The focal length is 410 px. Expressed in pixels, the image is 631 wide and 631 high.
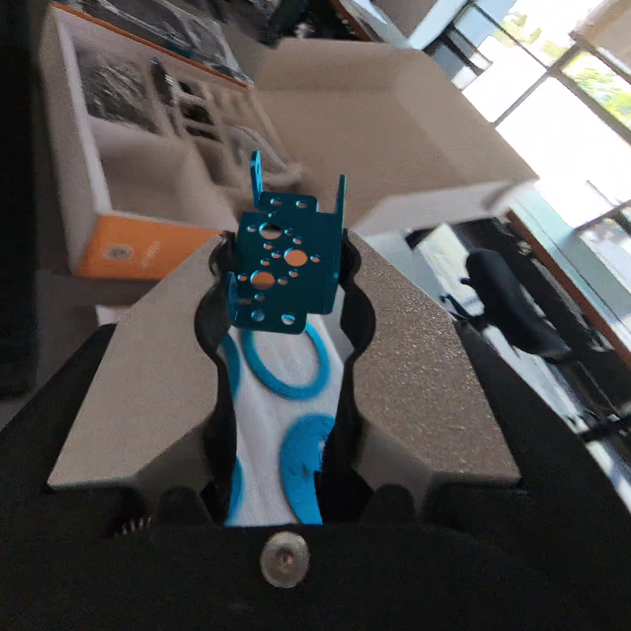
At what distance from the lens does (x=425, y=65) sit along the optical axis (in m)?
0.706

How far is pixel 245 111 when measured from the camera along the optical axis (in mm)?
602

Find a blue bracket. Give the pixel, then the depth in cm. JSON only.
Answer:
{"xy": [283, 266], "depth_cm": 13.0}

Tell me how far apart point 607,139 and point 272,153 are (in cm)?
364.4

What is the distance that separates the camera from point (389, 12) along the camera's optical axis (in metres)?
3.998

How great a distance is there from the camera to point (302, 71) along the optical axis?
2.101ft

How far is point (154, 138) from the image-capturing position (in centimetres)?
43.2

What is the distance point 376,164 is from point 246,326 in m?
0.559

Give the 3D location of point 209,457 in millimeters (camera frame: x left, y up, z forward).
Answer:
(19, -24, 74)

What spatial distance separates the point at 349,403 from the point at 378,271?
45mm

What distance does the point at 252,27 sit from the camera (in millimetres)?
3223

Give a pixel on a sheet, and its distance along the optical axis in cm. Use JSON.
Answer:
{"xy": [279, 434], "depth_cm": 41.6}

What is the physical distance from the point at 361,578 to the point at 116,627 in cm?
2.7

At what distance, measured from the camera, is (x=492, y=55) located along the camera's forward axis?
3.714 metres

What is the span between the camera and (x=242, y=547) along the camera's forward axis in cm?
5.4

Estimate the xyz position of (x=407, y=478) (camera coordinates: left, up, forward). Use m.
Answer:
(-0.014, -0.025, 0.070)
